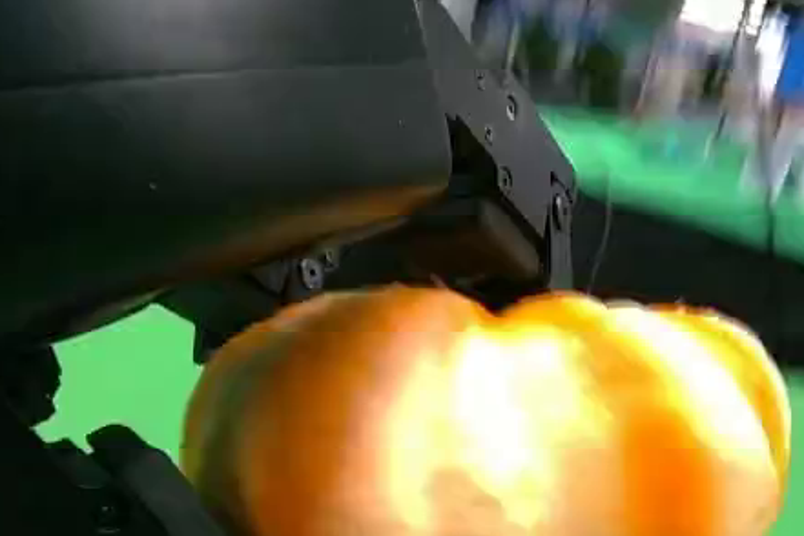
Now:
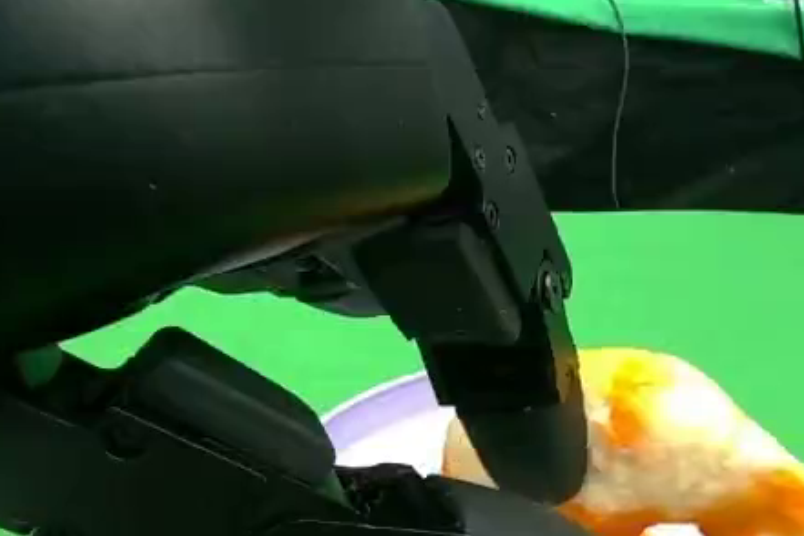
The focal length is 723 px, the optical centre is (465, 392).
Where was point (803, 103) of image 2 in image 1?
[768, 290]
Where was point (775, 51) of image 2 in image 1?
[745, 243]
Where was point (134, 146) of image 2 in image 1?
on the gripper
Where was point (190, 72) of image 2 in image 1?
on the gripper
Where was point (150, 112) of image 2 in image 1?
on the gripper
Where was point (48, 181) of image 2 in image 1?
on the gripper
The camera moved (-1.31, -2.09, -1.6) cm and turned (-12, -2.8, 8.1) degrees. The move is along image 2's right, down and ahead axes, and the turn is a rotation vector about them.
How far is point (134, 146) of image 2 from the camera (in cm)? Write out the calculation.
Same point in image 1: it moves with the camera, so can't triangulate
Depth by eye ≈ 5.8 cm
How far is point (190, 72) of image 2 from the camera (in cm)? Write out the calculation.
Same point in image 1: it moves with the camera, so can't triangulate
Depth by eye ≈ 6.1 cm
